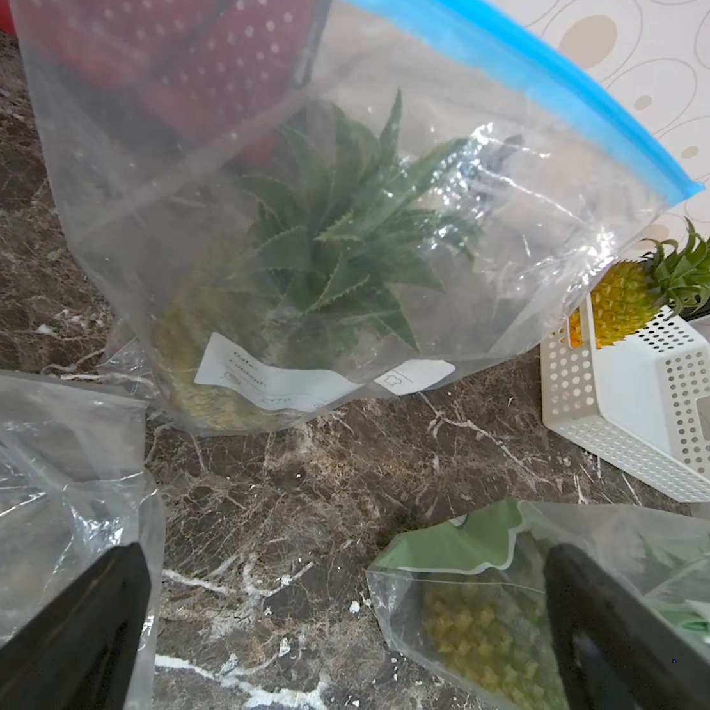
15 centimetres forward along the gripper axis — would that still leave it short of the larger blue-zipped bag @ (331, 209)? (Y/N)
N

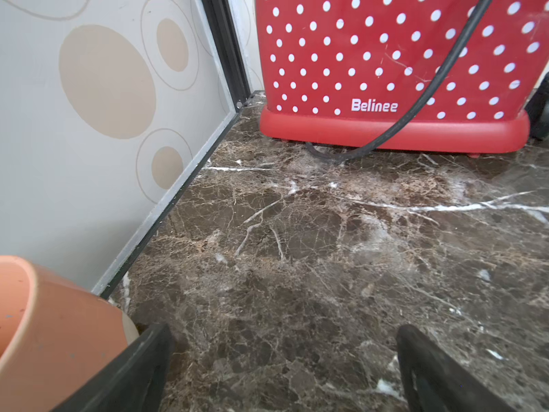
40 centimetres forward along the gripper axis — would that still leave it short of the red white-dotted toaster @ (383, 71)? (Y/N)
N

